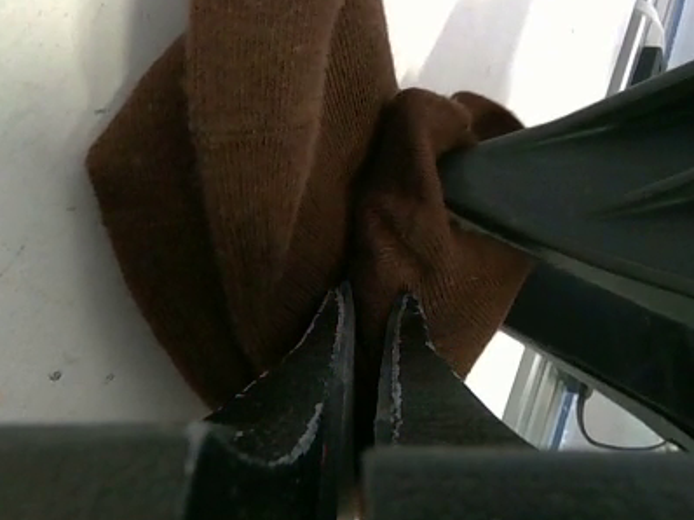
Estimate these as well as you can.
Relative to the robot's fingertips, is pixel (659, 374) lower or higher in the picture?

lower

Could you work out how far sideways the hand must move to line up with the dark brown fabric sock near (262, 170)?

left: 0.016 m

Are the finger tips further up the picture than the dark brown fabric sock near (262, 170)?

no

